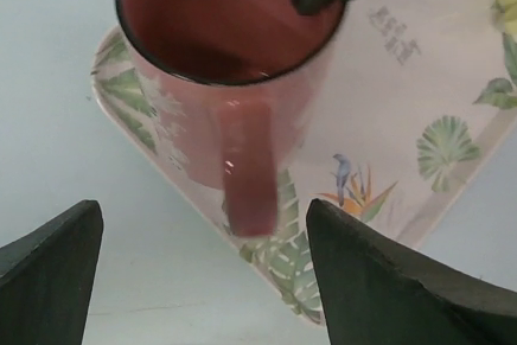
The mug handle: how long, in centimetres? Approximately 4.6 centimeters.
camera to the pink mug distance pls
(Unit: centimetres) Approximately 25.2 centimeters.
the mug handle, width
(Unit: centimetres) Approximately 1.7 centimeters.
